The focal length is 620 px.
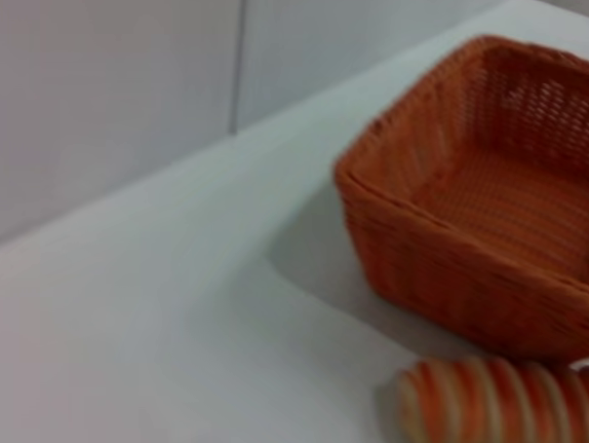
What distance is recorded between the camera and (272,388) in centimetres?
34.7

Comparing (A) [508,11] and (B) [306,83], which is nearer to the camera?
(B) [306,83]

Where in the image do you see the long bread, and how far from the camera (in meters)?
(512, 410), 0.306 meters

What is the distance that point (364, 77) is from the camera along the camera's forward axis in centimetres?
66.4

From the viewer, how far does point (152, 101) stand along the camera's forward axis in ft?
1.483

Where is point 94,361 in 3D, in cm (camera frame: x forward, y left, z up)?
(34.8, 11.0, -7.7)

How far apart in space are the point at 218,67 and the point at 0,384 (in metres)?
0.276

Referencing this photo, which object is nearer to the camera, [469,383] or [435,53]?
[469,383]

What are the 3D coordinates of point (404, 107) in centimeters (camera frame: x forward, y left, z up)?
(44.0, -7.8, 8.0)

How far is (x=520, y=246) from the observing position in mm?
465

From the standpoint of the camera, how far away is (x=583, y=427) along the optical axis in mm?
303

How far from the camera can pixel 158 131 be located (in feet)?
1.549

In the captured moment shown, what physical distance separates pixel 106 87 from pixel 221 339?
0.183m

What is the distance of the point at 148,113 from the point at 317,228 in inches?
5.86

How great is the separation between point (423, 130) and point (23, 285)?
295 millimetres

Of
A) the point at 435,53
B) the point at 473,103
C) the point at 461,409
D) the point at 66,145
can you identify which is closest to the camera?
the point at 461,409

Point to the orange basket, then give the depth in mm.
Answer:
(487, 193), 512 mm

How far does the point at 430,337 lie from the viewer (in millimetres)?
388

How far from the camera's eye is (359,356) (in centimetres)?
37.1
